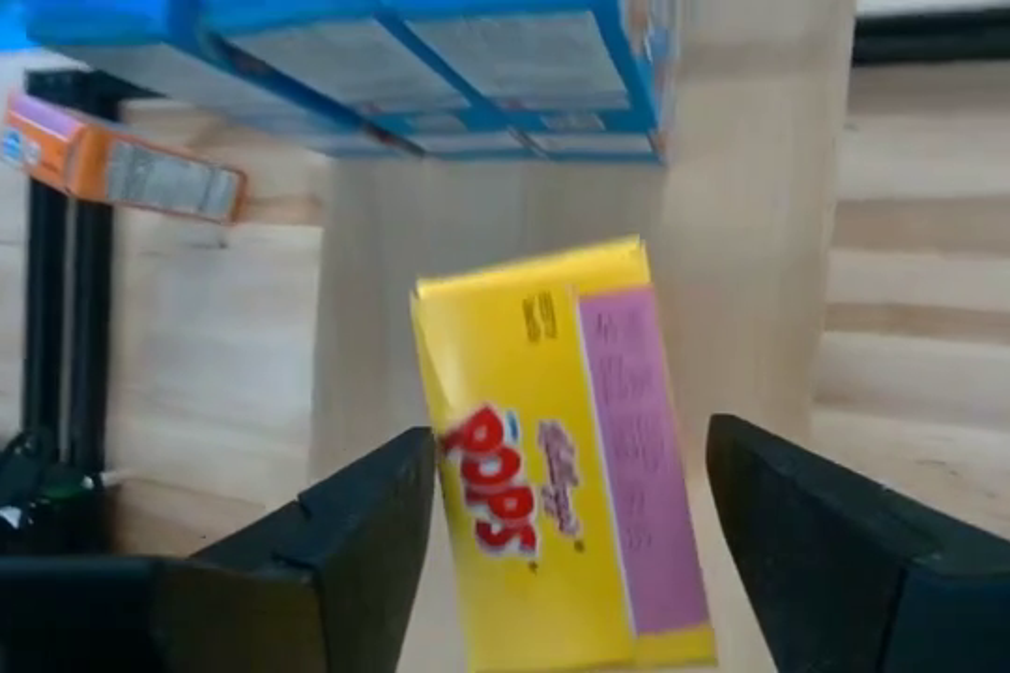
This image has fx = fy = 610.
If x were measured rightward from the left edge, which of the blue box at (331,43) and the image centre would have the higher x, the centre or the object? The centre.
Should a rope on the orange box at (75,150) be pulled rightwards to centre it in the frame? Yes.
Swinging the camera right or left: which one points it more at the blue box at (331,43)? Left.
